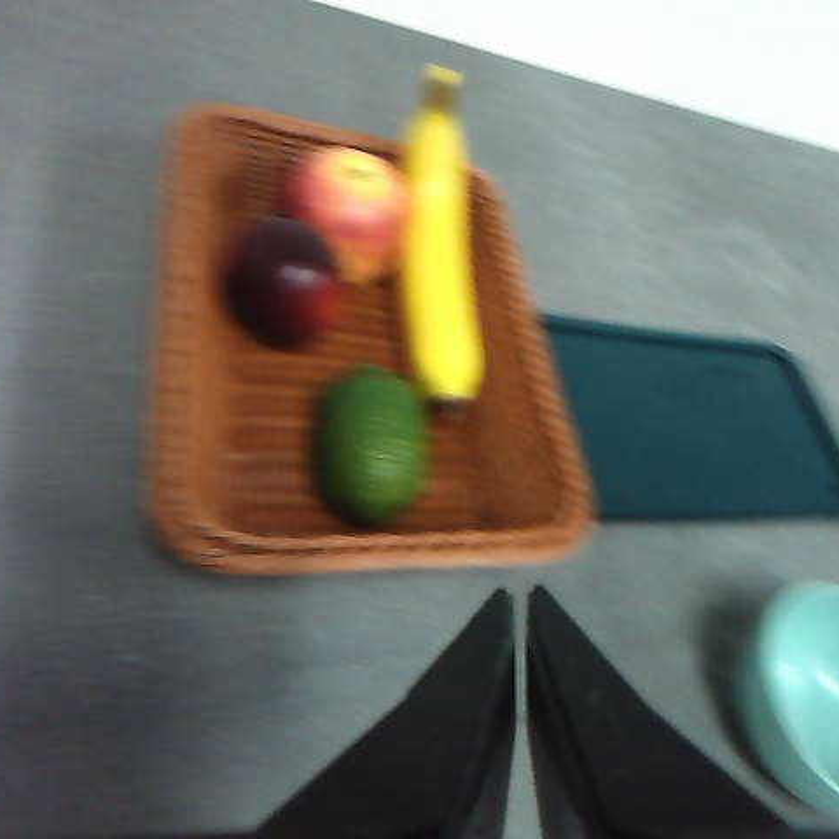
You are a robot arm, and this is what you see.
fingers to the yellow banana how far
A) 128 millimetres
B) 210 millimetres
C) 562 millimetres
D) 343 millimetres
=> D
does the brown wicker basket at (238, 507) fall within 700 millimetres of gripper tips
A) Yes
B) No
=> A
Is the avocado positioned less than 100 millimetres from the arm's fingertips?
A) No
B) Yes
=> A
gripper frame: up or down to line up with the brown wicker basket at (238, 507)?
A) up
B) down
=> B
